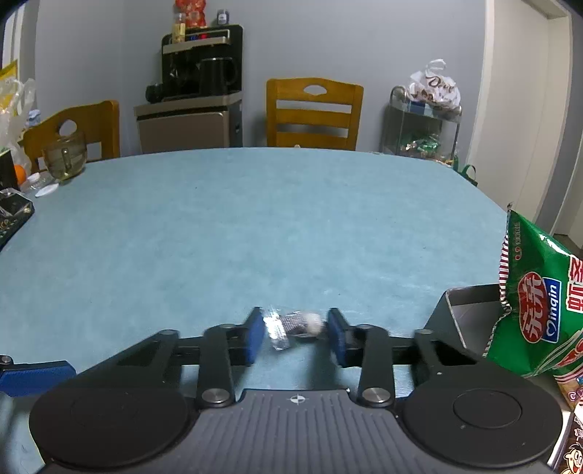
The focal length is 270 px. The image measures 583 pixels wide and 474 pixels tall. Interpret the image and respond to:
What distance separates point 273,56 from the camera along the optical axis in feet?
3.432

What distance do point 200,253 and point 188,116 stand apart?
0.883m

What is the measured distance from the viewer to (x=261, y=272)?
21.0 centimetres

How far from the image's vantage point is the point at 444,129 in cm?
116.4

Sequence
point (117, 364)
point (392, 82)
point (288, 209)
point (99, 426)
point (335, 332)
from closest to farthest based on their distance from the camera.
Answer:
point (99, 426)
point (117, 364)
point (335, 332)
point (288, 209)
point (392, 82)

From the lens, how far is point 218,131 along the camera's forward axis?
3.016ft

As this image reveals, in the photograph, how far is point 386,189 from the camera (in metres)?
0.359

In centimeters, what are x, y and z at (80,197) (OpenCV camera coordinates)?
(-35.2, -8.6, 32.8)

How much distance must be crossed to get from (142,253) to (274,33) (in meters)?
1.271

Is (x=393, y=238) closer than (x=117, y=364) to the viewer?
No

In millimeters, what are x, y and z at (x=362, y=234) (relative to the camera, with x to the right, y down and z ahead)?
(63, -16, 261)

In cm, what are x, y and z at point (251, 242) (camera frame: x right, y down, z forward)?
(-4.2, -0.7, 24.2)

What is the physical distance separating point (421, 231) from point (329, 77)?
1.167 m

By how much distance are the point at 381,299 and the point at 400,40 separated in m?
1.405

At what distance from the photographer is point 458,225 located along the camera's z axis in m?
0.293

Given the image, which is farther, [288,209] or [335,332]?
[288,209]

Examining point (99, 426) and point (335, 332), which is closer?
point (99, 426)

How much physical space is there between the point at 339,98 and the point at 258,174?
0.893 meters

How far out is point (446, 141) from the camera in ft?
3.825

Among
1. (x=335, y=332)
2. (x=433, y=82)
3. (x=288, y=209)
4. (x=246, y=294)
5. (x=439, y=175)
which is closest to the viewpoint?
(x=335, y=332)

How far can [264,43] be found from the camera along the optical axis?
100.3 cm

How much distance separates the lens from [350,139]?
1116 mm

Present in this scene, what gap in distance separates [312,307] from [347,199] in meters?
0.179
